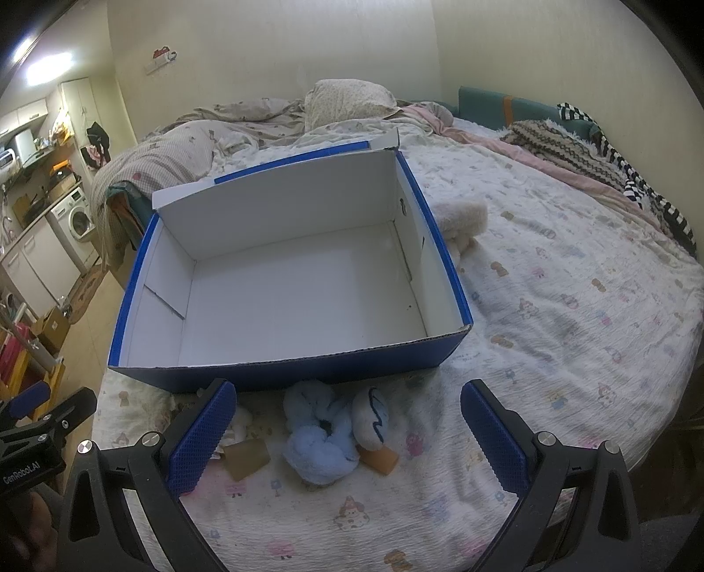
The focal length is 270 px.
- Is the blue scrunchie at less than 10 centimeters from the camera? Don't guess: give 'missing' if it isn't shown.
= No
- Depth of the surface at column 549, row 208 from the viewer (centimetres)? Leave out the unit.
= 45.2
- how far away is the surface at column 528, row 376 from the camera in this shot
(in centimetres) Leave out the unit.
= 23.8
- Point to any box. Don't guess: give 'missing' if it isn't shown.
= column 293, row 293
